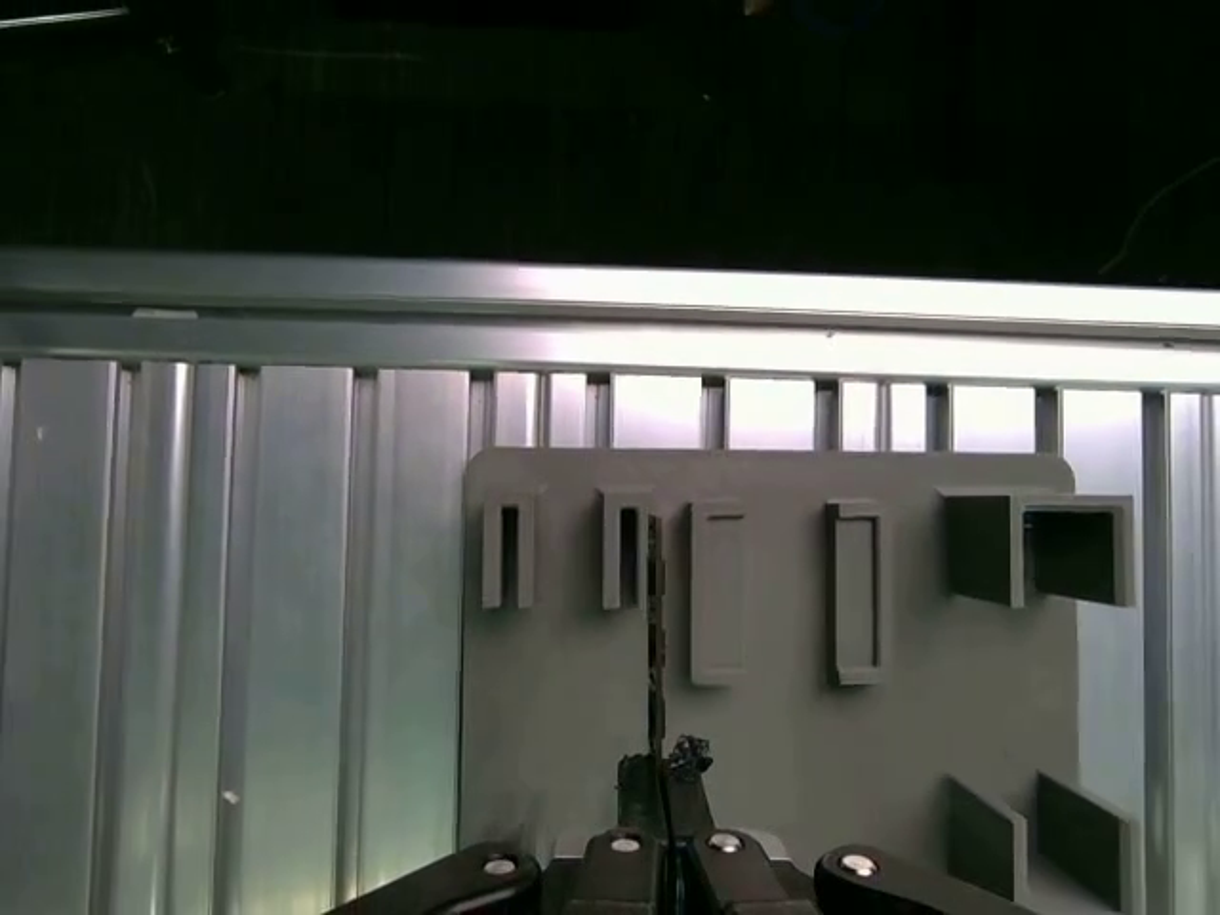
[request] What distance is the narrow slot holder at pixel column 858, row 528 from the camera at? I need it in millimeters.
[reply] 244 mm
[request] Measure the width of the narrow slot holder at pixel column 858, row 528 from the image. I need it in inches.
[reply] 0.8 in
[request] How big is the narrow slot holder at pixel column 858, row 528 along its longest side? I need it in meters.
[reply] 0.059 m
